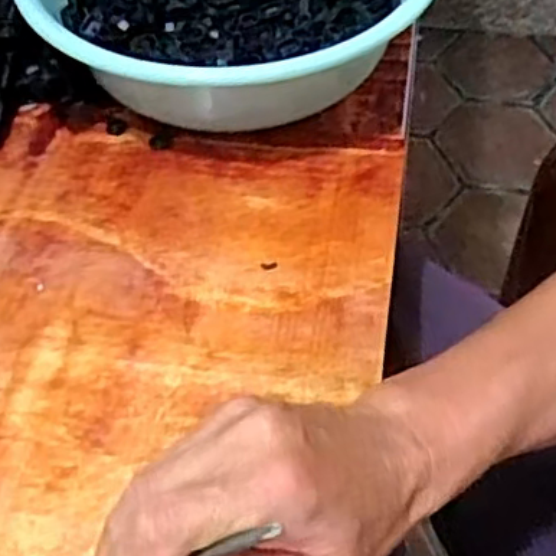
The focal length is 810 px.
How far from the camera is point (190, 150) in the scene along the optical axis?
0.56m

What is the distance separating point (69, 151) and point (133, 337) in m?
0.16

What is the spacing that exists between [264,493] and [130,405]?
0.18 metres

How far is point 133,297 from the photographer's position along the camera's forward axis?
1.608ft

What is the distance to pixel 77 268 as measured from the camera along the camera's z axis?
503mm

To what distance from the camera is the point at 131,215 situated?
52.8cm

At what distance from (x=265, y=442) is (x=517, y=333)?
155 millimetres

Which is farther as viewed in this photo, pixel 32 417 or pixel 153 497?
pixel 32 417

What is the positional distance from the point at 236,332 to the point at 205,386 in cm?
3.9

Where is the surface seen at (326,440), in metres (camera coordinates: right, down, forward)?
(0.018, 0.060, 0.317)

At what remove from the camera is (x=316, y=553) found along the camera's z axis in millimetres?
299

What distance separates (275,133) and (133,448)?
0.781 feet

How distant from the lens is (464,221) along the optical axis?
52.73 inches

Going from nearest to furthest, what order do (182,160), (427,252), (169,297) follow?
(169,297)
(182,160)
(427,252)

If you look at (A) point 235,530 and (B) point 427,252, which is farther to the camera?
(B) point 427,252

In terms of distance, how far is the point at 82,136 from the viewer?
0.57 meters

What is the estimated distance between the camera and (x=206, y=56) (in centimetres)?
56.8

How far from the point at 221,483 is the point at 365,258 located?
24.3cm

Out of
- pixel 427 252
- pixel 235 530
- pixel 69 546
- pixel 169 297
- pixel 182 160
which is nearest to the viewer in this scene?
pixel 235 530

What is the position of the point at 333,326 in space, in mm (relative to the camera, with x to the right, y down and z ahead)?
(32, 27, 477)

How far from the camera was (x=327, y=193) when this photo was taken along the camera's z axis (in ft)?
1.76

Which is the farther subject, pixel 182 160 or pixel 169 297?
pixel 182 160

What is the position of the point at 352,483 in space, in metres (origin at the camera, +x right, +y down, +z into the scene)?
(0.027, 0.073, 0.306)
